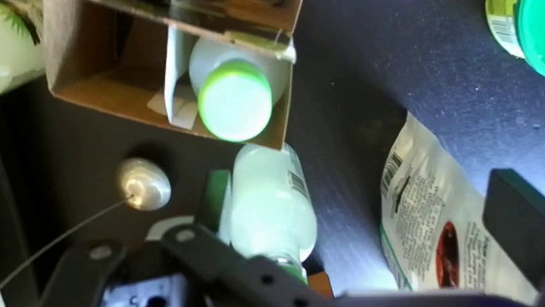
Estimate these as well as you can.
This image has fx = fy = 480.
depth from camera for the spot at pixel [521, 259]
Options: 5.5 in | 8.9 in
5.5 in
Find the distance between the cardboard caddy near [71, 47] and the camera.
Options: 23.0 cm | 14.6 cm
23.0 cm
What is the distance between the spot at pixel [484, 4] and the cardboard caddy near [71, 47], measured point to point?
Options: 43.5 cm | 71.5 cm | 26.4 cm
26.4 cm
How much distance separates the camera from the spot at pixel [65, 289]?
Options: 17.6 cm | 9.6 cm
9.6 cm
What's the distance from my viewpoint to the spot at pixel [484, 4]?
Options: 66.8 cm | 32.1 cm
32.1 cm
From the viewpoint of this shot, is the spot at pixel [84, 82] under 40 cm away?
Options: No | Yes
Yes
